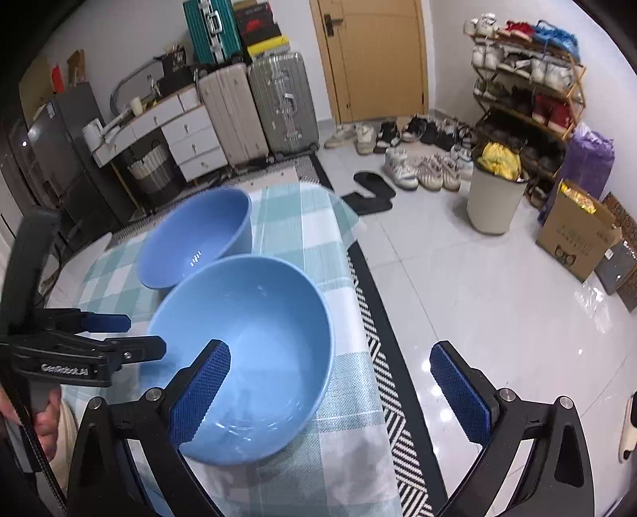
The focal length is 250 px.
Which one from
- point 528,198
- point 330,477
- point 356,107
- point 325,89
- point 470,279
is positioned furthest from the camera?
point 356,107

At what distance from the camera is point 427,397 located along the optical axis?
0.55 m

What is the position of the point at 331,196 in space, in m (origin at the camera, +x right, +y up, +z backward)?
(0.001, 0.130, -0.388)

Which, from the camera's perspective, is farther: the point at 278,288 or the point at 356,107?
the point at 356,107

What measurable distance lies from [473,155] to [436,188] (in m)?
0.31

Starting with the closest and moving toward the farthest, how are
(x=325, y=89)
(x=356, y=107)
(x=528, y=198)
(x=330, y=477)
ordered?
(x=330, y=477), (x=528, y=198), (x=325, y=89), (x=356, y=107)

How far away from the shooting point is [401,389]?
0.56 metres

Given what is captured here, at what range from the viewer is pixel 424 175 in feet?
3.37

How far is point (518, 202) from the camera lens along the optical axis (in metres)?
0.68

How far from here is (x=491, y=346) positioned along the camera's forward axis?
58.4 centimetres

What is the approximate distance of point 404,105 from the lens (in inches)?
67.69

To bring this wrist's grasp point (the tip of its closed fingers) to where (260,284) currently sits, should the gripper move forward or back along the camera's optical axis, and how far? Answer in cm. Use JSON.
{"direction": "forward", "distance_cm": 7.3}

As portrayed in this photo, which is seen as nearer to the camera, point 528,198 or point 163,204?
point 528,198

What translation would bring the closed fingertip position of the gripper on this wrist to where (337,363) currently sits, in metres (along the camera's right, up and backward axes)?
(0.006, -0.045, -0.087)

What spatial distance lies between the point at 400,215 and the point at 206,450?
100.7 centimetres

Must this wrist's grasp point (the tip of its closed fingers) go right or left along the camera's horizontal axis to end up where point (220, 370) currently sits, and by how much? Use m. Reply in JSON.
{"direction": "left", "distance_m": 0.052}

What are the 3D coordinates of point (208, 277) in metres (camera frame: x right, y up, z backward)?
(-0.108, -0.002, -0.197)

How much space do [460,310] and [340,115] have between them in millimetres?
1825

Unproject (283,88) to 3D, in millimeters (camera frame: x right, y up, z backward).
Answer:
(-274, 1096, -1102)

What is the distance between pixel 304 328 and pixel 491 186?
0.83 metres

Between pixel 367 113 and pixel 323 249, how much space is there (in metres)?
2.01

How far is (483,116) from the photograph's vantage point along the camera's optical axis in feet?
3.44

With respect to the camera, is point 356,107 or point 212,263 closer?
point 212,263

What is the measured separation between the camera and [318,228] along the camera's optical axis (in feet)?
1.09

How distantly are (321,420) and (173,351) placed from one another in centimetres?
14.6

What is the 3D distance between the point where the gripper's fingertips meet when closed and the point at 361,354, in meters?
0.10

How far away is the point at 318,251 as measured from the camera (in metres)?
0.30
